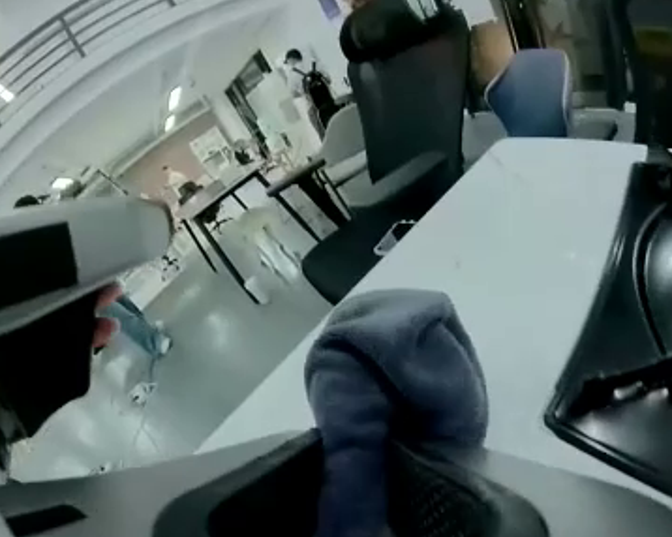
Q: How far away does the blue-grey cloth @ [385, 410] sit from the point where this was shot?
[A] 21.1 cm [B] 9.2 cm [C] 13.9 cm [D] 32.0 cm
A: B
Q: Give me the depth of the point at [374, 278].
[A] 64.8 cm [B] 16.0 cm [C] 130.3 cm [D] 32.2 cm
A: D
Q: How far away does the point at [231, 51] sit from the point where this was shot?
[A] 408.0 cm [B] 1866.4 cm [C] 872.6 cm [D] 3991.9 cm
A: A
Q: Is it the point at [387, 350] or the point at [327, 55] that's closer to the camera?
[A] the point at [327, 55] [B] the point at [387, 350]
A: B
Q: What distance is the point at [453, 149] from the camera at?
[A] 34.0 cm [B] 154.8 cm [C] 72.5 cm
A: C
